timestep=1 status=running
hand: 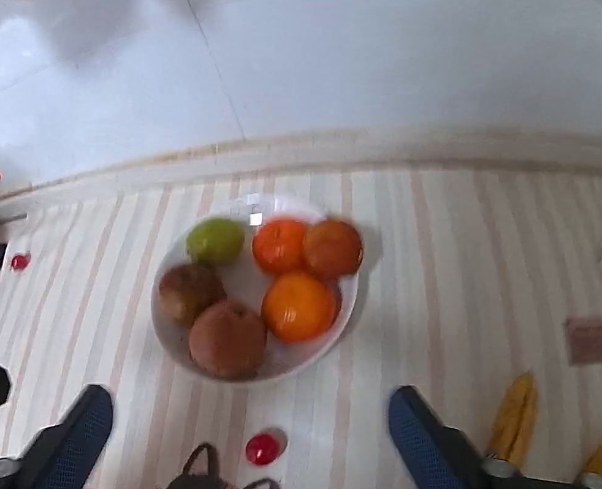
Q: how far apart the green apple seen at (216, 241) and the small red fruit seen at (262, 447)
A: 8.0in
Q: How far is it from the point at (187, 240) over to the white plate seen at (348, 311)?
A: 7.0in
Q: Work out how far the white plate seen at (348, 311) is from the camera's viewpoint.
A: 13.0in
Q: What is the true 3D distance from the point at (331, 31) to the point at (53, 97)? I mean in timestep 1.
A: 13.2in
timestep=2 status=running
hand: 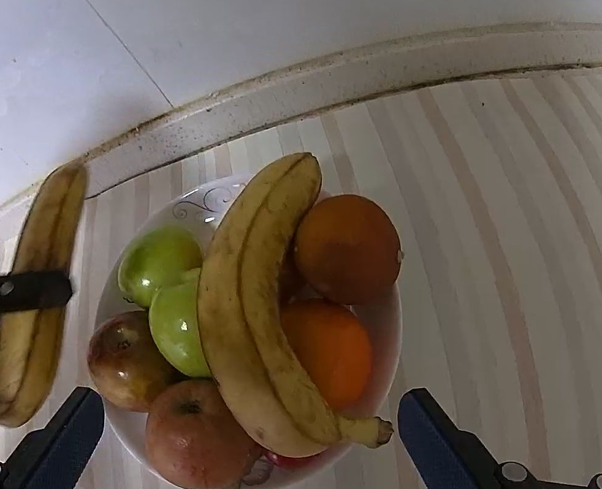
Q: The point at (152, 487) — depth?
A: 8.4in
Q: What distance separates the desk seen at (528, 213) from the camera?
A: 9.3in
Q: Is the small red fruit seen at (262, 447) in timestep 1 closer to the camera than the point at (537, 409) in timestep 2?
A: no
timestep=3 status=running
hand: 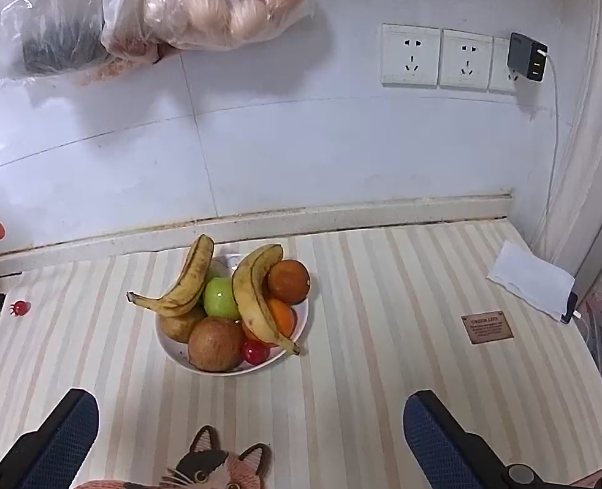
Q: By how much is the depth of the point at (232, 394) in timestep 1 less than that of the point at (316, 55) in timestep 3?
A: 5.2in
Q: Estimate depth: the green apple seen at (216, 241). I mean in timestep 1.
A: 14.7in
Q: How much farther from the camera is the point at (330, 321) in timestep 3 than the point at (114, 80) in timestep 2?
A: 10.4in
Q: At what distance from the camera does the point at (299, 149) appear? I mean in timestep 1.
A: 17.7in
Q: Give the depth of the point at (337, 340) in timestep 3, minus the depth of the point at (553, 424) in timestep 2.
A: 12.3in
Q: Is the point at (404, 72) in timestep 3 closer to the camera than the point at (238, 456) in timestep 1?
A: no
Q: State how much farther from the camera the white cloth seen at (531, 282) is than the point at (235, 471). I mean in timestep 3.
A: 6.9in
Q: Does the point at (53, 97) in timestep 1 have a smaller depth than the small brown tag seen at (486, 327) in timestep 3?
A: yes
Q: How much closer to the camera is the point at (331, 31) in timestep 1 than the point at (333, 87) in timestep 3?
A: 6.8in
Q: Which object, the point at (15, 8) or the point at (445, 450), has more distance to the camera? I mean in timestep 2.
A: the point at (15, 8)
